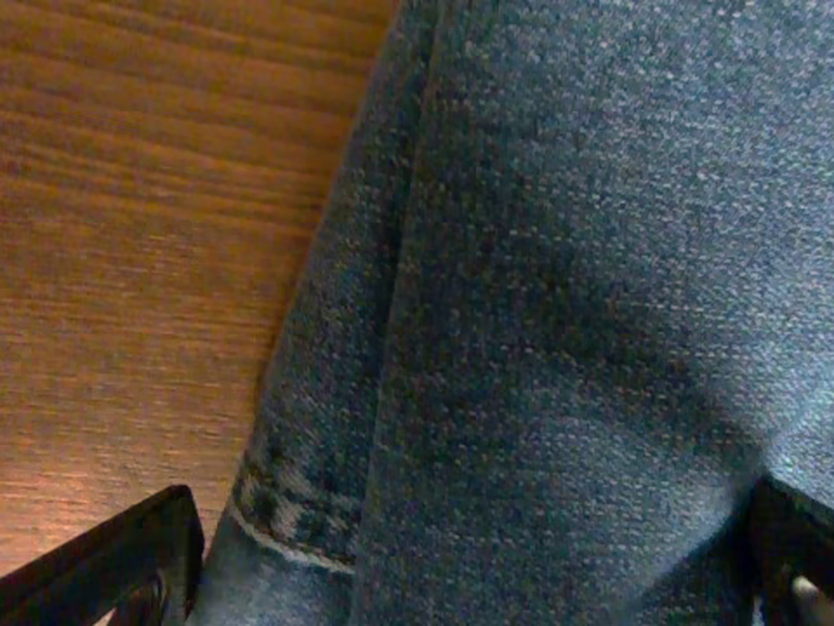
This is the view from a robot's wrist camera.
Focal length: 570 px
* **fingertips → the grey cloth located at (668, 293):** 49mm
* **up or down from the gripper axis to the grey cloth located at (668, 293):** up
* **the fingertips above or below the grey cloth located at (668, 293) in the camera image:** below
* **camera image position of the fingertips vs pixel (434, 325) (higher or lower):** lower
